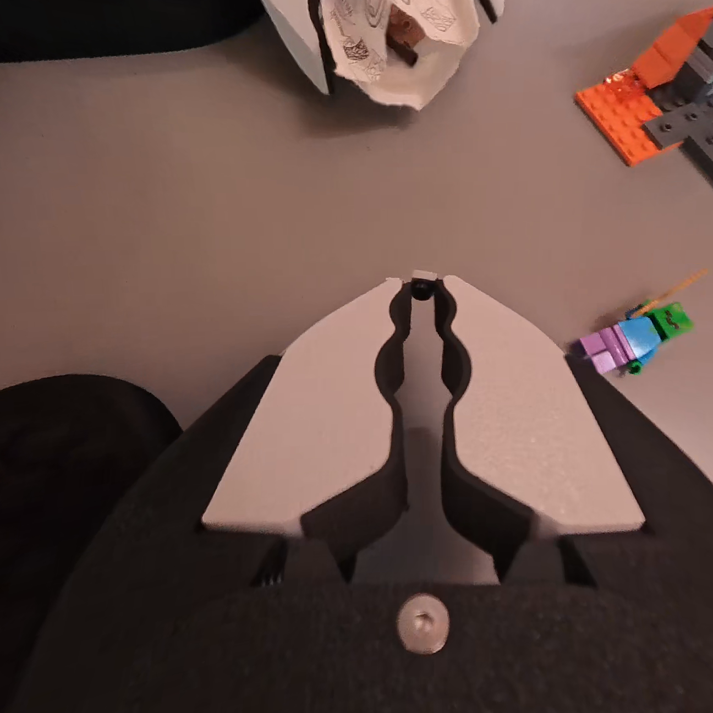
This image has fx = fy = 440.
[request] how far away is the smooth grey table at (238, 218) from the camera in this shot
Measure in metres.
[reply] 0.201m.
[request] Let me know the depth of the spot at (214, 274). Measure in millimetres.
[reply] 195mm.
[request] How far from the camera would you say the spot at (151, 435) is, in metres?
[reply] 0.165m.
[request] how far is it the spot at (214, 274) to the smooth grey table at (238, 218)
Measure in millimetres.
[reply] 28mm.
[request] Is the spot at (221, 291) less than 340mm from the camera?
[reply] Yes.
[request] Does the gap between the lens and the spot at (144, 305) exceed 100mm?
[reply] Yes.
